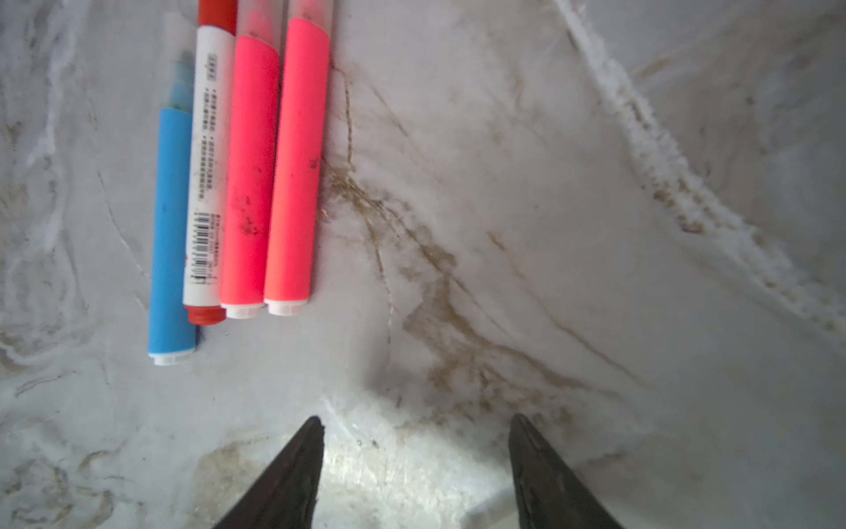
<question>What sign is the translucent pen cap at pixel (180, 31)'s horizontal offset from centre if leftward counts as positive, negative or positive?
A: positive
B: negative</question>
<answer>A</answer>
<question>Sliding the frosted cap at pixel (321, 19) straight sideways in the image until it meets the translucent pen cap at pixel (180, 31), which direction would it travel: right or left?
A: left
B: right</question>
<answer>A</answer>
